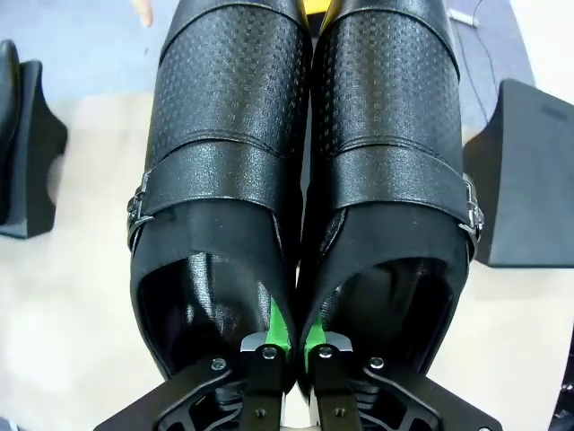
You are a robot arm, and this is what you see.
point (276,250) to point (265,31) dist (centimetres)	8.5
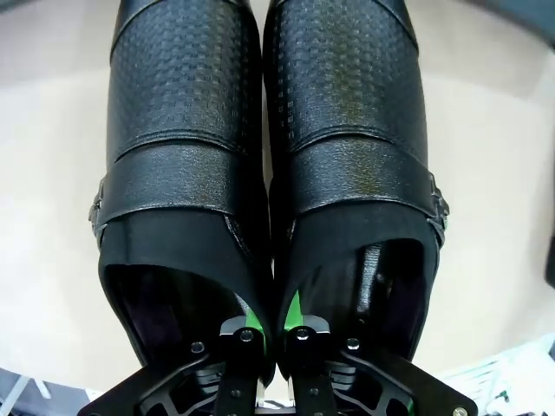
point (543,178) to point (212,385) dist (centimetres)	38.0
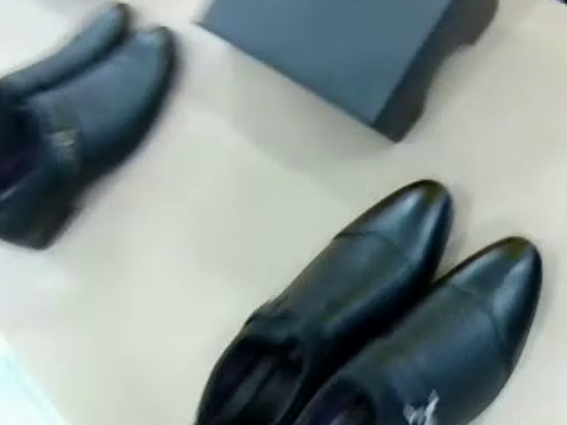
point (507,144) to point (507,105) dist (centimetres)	3.7
